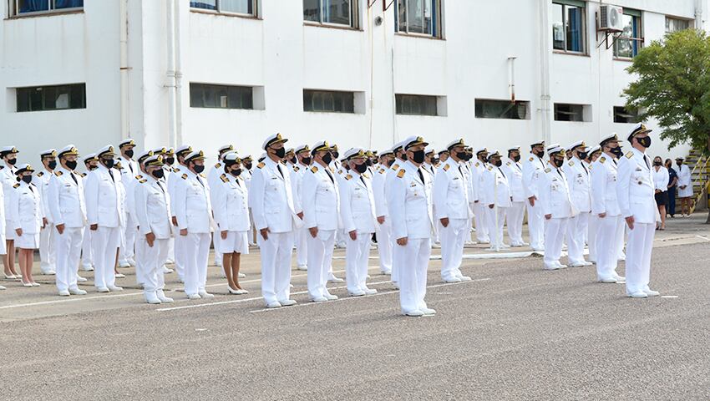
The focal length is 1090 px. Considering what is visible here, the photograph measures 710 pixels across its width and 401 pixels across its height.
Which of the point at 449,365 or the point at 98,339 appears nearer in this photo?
the point at 449,365

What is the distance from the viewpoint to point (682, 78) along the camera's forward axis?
104 feet

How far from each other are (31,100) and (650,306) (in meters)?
17.2

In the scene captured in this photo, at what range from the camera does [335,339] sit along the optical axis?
1052 centimetres

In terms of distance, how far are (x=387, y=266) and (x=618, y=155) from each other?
13.4ft

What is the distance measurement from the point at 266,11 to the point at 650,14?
58.9ft

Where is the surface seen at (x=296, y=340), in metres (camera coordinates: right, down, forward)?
(-0.56, 1.35, 10.54)

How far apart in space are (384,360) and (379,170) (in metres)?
9.69

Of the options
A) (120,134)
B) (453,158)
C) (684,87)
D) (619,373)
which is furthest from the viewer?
(684,87)

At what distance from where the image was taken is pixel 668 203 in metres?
36.4

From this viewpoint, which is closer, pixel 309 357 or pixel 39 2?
pixel 309 357

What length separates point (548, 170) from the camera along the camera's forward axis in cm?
1900

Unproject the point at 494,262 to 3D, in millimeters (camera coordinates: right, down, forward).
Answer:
(2540, 1130, 19797)

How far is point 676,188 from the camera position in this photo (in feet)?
120

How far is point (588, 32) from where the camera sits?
36.5 meters

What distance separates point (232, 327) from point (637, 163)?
224 inches

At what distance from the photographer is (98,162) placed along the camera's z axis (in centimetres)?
1667

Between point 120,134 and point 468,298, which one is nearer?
point 468,298

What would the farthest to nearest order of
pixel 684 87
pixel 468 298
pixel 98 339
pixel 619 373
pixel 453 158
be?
1. pixel 684 87
2. pixel 453 158
3. pixel 468 298
4. pixel 98 339
5. pixel 619 373

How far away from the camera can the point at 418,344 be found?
10.1m

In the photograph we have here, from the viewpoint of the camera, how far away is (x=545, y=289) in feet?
48.0

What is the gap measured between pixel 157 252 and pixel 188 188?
1013 millimetres

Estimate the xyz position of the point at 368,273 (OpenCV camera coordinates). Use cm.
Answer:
(23, 122, 1827)
